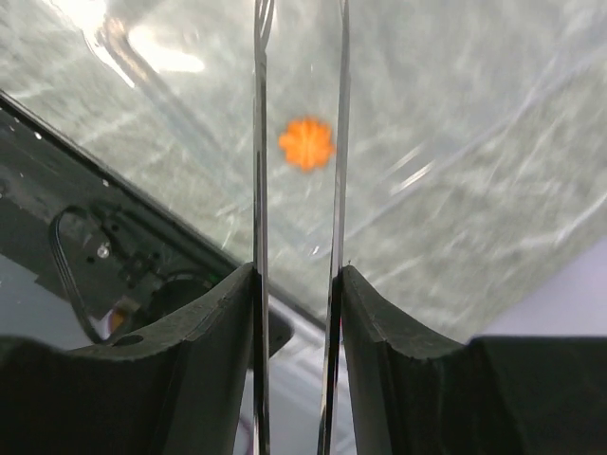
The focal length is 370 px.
is the camera less than 5 cm away from point <380, 433> -> no
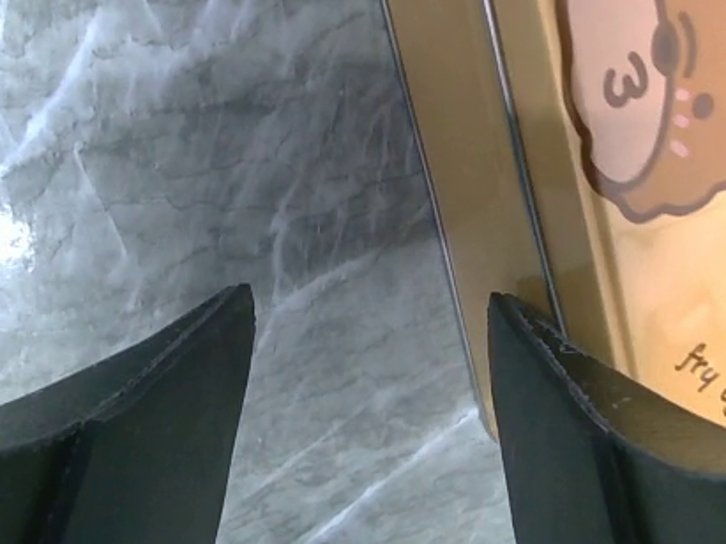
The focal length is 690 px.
is the camera less than 6 cm away from point <94, 71> -> no
